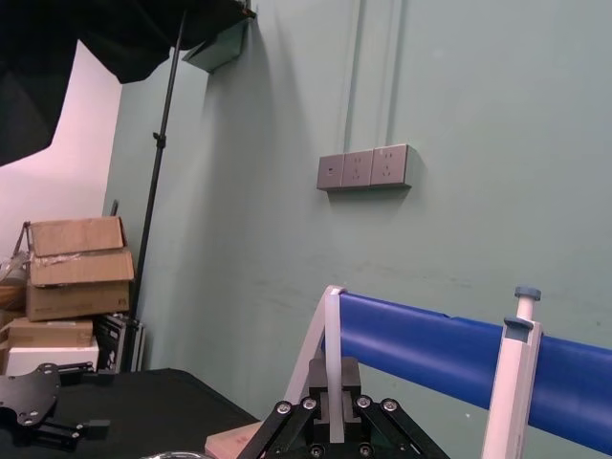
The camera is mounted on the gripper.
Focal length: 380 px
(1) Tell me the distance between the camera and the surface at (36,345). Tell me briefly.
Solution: 1526 mm.
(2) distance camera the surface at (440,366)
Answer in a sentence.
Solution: It's about 334 mm away.
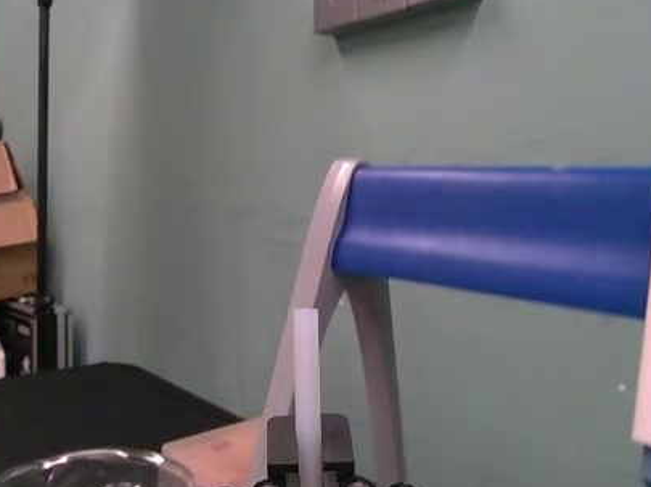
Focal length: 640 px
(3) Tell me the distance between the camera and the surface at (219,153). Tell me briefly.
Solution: 1197 mm.
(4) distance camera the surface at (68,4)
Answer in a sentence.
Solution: It's about 1704 mm away.
